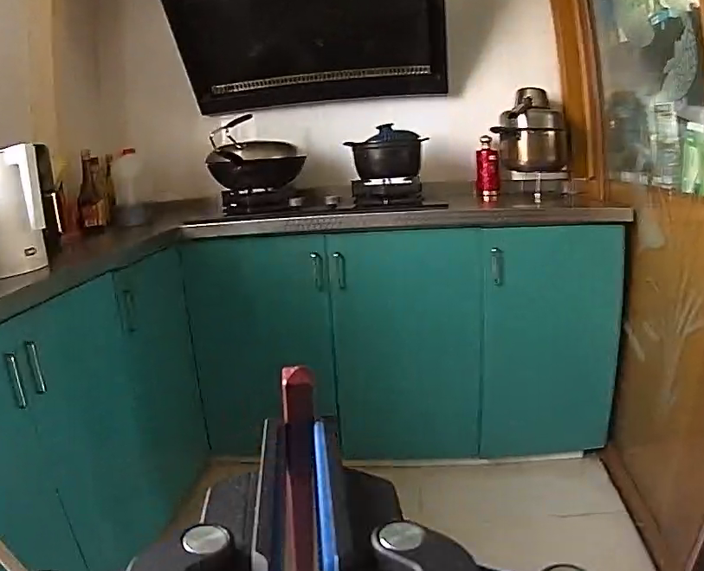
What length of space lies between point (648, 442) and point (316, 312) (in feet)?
3.314

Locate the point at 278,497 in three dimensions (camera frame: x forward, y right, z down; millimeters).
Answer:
(95, -13, 40)

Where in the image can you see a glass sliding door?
[674, 172]

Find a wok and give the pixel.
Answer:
(256, 163)

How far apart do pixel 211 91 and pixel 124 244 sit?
2.775 feet

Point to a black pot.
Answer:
(384,155)

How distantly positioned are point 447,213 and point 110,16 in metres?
1.581

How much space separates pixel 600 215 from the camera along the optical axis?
137.0 centimetres

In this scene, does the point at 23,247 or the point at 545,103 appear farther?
the point at 545,103

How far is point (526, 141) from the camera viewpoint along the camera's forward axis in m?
1.682

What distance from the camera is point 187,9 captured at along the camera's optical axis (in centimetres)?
152.7

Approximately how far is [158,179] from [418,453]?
139.3 cm

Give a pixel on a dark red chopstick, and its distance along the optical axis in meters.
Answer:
(298, 397), 0.126 meters

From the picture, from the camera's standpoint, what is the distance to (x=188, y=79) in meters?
1.868

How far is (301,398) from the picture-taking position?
12.6cm

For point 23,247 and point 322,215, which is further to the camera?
point 322,215

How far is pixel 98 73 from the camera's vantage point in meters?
1.834

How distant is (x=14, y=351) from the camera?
0.782 m

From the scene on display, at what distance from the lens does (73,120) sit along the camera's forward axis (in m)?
1.639

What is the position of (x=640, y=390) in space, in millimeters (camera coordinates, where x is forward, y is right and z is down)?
(1323, 817, 286)

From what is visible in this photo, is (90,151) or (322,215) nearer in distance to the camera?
(322,215)
